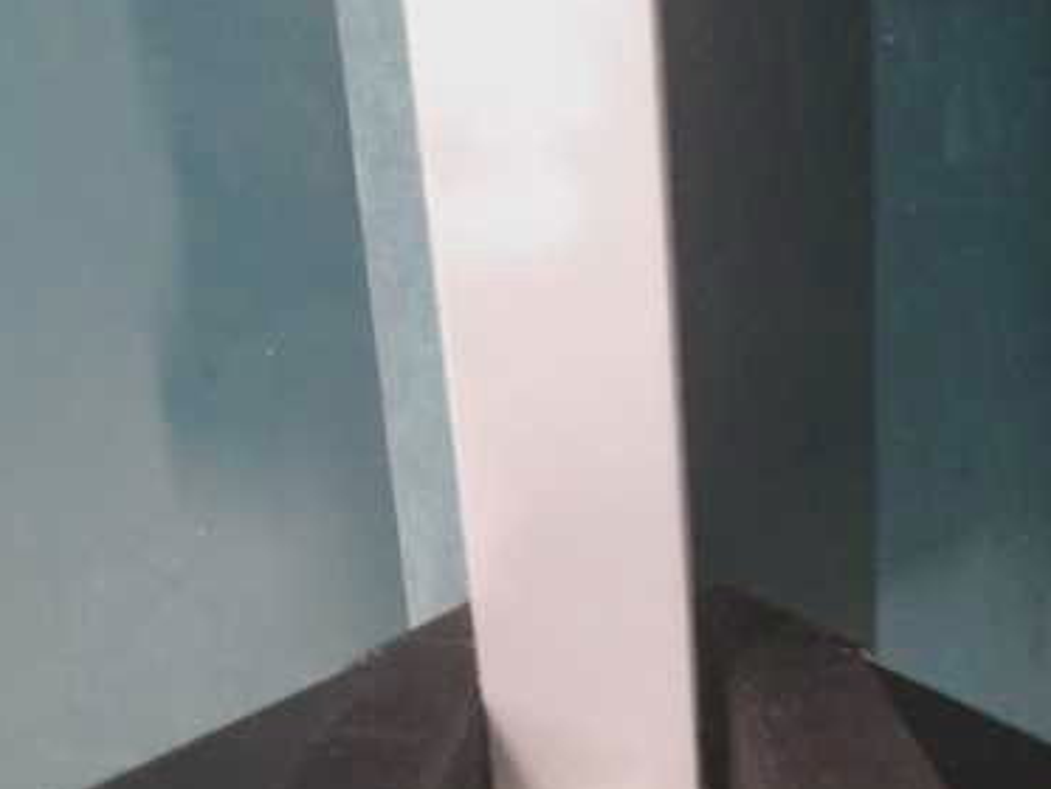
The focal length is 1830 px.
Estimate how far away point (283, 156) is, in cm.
15.6
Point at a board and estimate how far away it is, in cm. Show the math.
Position in the image: (542, 260)
Endpoints: (457, 502), (682, 489)
Size in the image = √((682 − 457)² + (502 − 489)²) = 225 px
Actual size ≈ 1.5 cm
Depth = focal length × actual size / size in the image = 1830 × 1.5 / 225 = 12.2 cm
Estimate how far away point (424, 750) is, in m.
0.11
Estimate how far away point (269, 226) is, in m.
0.16
